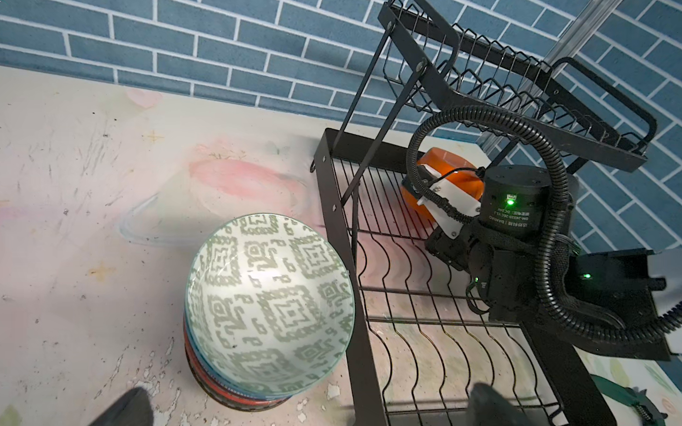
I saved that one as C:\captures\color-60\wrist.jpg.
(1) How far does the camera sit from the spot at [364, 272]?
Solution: Depth: 456 mm.
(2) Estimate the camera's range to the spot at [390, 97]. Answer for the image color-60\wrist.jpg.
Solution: That's 746 mm.
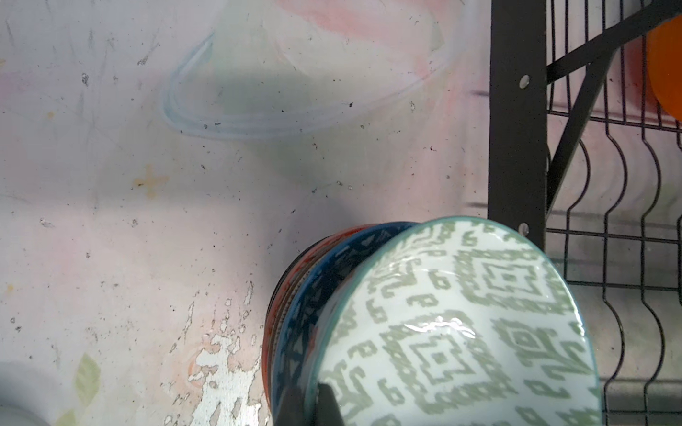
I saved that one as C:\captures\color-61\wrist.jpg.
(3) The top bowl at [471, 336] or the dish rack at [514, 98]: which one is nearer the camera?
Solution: Going with the top bowl.
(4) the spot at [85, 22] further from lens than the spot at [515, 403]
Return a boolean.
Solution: true
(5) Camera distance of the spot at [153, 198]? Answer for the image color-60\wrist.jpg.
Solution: Approximately 389 mm.
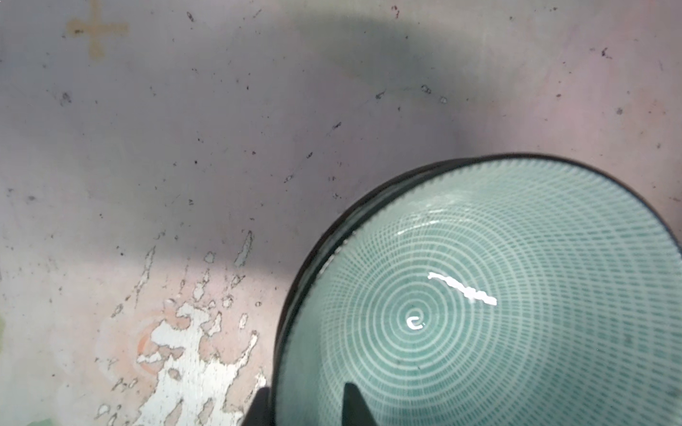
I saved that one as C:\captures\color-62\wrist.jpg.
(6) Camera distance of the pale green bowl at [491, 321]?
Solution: The pale green bowl at [491, 321] sits about 127 mm away.
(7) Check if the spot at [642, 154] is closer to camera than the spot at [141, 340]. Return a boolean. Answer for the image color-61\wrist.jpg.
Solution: false
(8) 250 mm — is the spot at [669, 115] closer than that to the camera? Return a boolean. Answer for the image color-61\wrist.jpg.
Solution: false
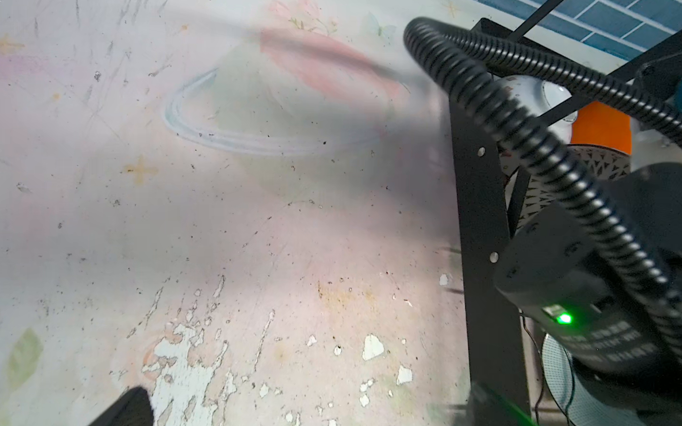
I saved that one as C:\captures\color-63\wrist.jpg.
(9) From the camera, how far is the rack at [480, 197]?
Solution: That's 310 mm.
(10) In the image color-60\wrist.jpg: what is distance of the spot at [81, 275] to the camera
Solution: The spot at [81, 275] sits about 300 mm away.
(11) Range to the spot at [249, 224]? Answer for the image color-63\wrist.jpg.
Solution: 265 mm from the camera.
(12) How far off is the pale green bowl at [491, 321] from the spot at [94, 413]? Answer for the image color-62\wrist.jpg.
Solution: About 180 mm apart.
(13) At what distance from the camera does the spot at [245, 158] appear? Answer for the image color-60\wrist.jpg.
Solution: Depth: 505 mm.
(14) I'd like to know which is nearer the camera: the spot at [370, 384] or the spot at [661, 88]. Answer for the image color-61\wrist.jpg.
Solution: Going with the spot at [370, 384].
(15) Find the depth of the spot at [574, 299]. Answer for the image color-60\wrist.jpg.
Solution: Estimated at 289 mm.
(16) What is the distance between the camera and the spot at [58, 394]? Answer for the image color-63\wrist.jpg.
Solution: Roughly 181 mm.
